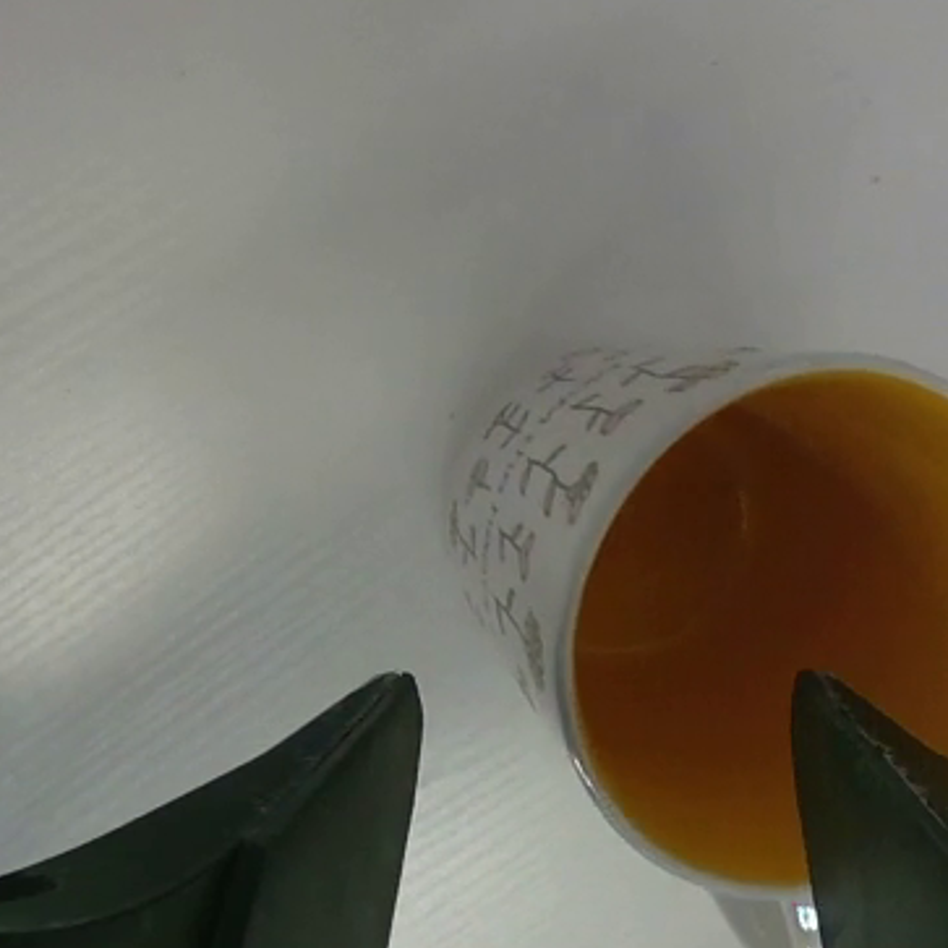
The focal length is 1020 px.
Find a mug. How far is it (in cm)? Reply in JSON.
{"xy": [682, 528], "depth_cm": 27.0}
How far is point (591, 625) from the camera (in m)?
0.267
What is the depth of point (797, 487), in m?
0.243
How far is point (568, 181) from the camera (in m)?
0.249
